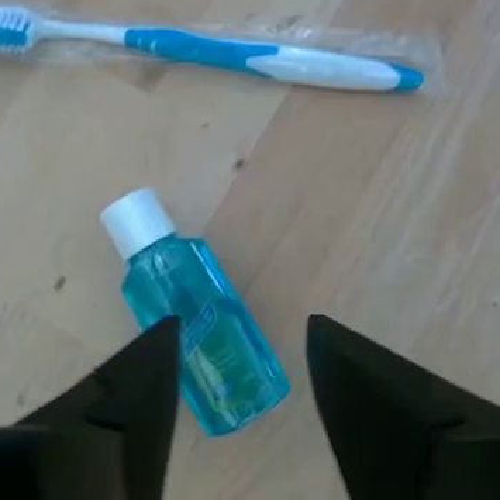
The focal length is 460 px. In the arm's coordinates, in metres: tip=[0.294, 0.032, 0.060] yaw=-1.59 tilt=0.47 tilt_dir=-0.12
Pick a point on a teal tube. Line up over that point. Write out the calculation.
Teal tube: at (196, 331)
Going straight down, the gripper lands at: (223, 322)
Error right in the image: about -0.010 m
Error up in the image: about -0.003 m
Image right, in the arm's axes = (cos(yaw), sin(yaw)) = (cos(-1.59), sin(-1.59)) = (-0.019, -1.000)
Image up, in the arm's axes = (-sin(yaw), cos(yaw)) = (1.000, -0.019)
Move = error right * image right + error up * image up = -0.010 * (-0.019, -1.000) + (-0.003) * (1.000, -0.019) = (-0.003, 0.010) m
New position = tip + move = (0.294, 0.032) + (-0.003, 0.010) = (0.291, 0.042) m
Distance to move = sqrt((-0.003)^2 + 0.010^2) = 0.010 m
Lined up already (within 0.02 m)? 0.010 < 0.02, so yes
